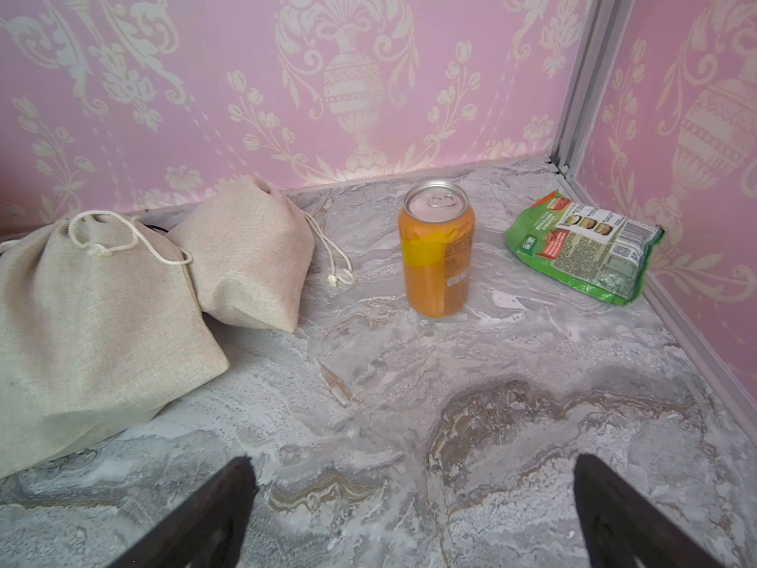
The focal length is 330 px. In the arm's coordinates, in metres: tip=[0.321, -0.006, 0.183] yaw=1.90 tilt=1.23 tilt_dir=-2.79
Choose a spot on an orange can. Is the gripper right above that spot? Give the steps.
Orange can: pixel (435, 218)
Going straight down, the gripper lands at: (426, 560)
Error right in the image ≈ 0.016 m
Error up in the image ≈ 0.184 m
Image right, in the arm's axes = (cos(yaw), sin(yaw)) = (cos(1.90), sin(1.90)) = (-0.323, 0.946)
Image up, in the arm's axes = (-sin(yaw), cos(yaw)) = (-0.946, -0.323)
Move = error right · image right + error up · image up = 0.016 · (-0.323, 0.946) + 0.184 · (-0.946, -0.323) = (-0.179, -0.044) m
Target = tip + move = (0.321, -0.006) + (-0.179, -0.044) = (0.142, -0.050) m
Length of the move = √((-0.179)² + (-0.044)²) = 0.184 m
Lined up (within 0.02 m)? 0.184 ≥ 0.02, so no
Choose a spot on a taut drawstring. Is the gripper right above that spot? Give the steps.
Taut drawstring: pixel (97, 249)
Going straight down, the gripper lands at: (426, 560)
Error right in the image ≈ -0.280 m
Error up in the image ≈ 0.190 m
Image right, in the arm's axes = (cos(yaw), sin(yaw)) = (cos(1.90), sin(1.90)) = (-0.323, 0.946)
Image up, in the arm's axes = (-sin(yaw), cos(yaw)) = (-0.946, -0.323)
Move = error right · image right + error up · image up = -0.280 · (-0.323, 0.946) + 0.190 · (-0.946, -0.323) = (-0.089, -0.326) m
Target = tip + move = (0.321, -0.006) + (-0.089, -0.326) = (0.232, -0.332) m
Length of the move = √((-0.089)² + (-0.326)²) = 0.338 m
Lined up (within 0.02 m)? 0.338 ≥ 0.02, so no
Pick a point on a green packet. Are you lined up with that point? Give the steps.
Green packet: pixel (585, 245)
Going straight down, the gripper lands at: (426, 560)
Error right in the image ≈ 0.181 m
Error up in the image ≈ 0.250 m
Image right, in the arm's axes = (cos(yaw), sin(yaw)) = (cos(1.90), sin(1.90)) = (-0.323, 0.946)
Image up, in the arm's axes = (-sin(yaw), cos(yaw)) = (-0.946, -0.323)
Move = error right · image right + error up · image up = 0.181 · (-0.323, 0.946) + 0.250 · (-0.946, -0.323) = (-0.295, 0.090) m
Target = tip + move = (0.321, -0.006) + (-0.295, 0.090) = (0.026, 0.084) m
Length of the move = √((-0.295)² + 0.090²) = 0.308 m
Lined up (within 0.02 m)? 0.308 ≥ 0.02, so no
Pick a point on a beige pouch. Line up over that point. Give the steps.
Beige pouch: pixel (247, 237)
Going straight down, the gripper lands at: (426, 560)
Error right in the image ≈ -0.173 m
Error up in the image ≈ 0.236 m
Image right, in the arm's axes = (cos(yaw), sin(yaw)) = (cos(1.90), sin(1.90)) = (-0.323, 0.946)
Image up, in the arm's axes = (-sin(yaw), cos(yaw)) = (-0.946, -0.323)
Move = error right · image right + error up · image up = -0.173 · (-0.323, 0.946) + 0.236 · (-0.946, -0.323) = (-0.167, -0.240) m
Target = tip + move = (0.321, -0.006) + (-0.167, -0.240) = (0.154, -0.246) m
Length of the move = √((-0.167)² + (-0.240)²) = 0.292 m
Lined up to begin with (within 0.02 m)? 0.292 ≥ 0.02, so no
